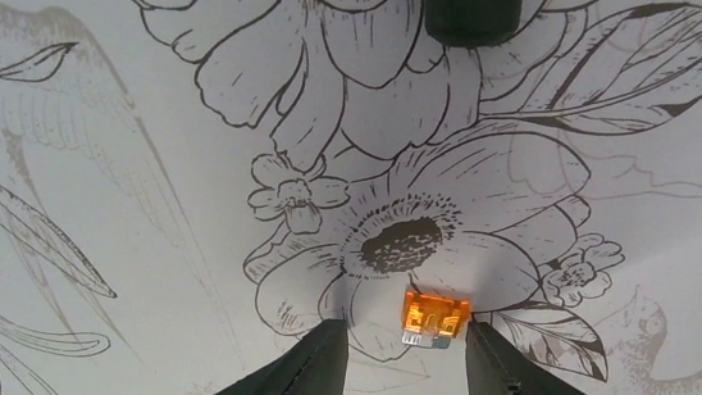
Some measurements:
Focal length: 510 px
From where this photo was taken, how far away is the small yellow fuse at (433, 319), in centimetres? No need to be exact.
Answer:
roughly 15 centimetres
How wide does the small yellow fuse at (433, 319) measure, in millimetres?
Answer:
roughly 17 millimetres
